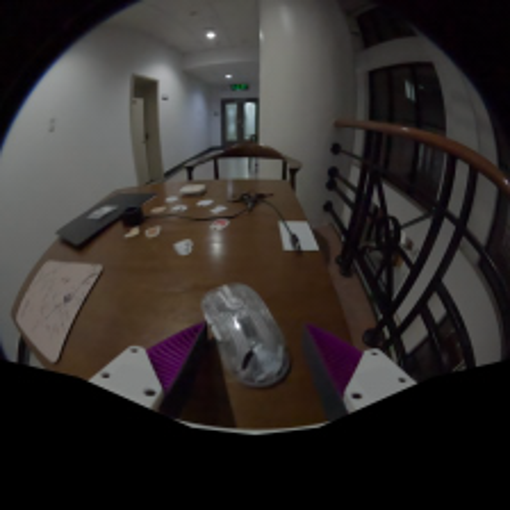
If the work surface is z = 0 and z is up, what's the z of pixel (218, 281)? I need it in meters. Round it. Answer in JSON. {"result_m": 0.00}
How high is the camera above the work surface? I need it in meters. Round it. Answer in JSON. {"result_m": 0.19}
